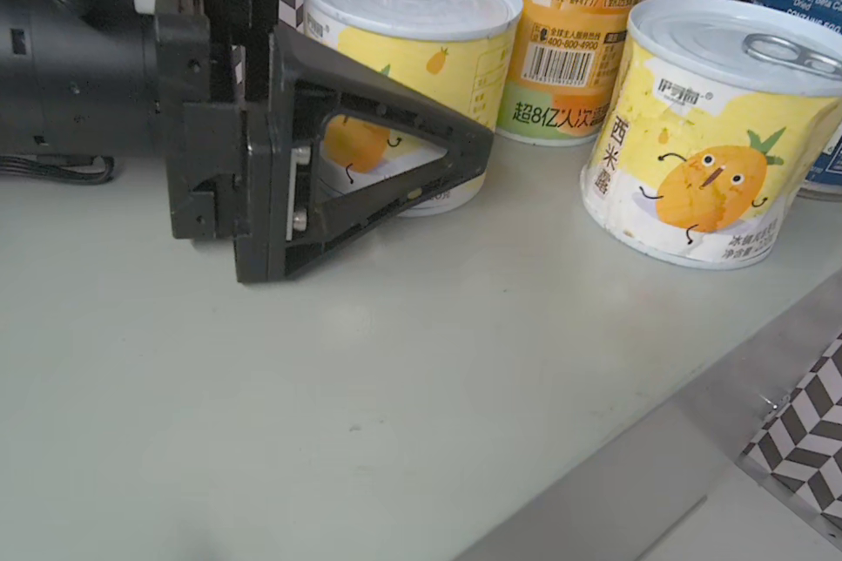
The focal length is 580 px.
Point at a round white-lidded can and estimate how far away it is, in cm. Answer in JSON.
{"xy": [741, 83], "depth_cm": 16.9}
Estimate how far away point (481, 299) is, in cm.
18.8
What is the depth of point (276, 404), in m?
0.154
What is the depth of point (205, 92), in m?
0.161
